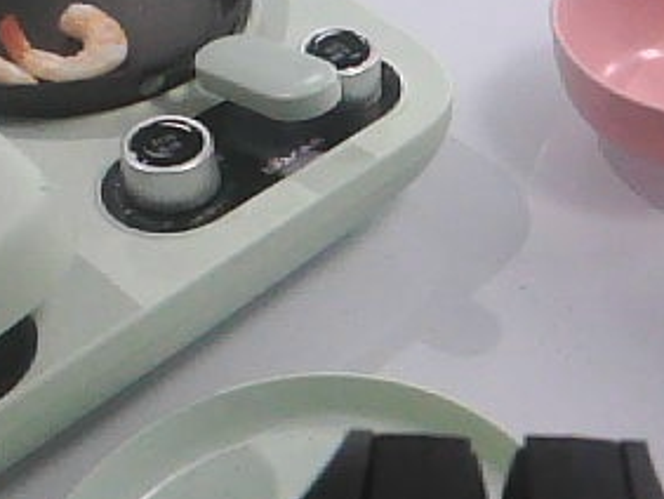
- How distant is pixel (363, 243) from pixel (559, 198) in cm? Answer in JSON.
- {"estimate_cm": 9.4}
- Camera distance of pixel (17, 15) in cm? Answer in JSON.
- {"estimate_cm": 52.7}
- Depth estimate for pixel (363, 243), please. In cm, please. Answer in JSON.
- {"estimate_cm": 50.4}
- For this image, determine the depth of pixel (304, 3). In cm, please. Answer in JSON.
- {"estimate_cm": 52.7}
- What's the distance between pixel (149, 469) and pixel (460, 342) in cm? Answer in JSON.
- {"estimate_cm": 13.1}
